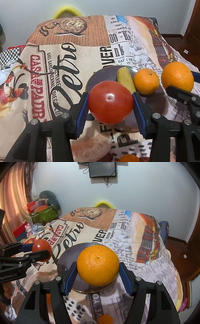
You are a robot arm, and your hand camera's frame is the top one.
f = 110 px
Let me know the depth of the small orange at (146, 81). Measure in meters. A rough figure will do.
0.23 m.
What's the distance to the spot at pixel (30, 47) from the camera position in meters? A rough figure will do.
0.32 m.
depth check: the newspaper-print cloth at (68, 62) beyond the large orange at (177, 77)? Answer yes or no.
Yes.
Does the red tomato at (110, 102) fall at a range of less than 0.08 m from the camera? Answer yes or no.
No.
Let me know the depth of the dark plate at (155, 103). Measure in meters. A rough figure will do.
0.23 m.
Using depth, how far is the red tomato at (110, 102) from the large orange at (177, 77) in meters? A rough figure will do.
0.11 m.
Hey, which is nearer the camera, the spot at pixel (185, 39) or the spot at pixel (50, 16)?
The spot at pixel (50, 16).
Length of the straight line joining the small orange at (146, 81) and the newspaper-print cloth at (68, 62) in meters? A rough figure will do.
0.22 m.
